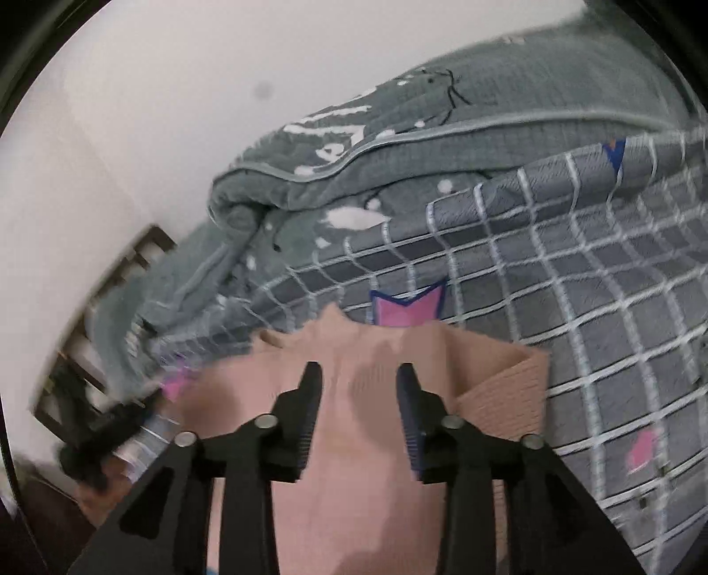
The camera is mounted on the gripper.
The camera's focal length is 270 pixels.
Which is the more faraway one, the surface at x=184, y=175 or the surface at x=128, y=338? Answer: The surface at x=184, y=175 lies farther out.
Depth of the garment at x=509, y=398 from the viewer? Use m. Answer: Close to 0.124 metres.
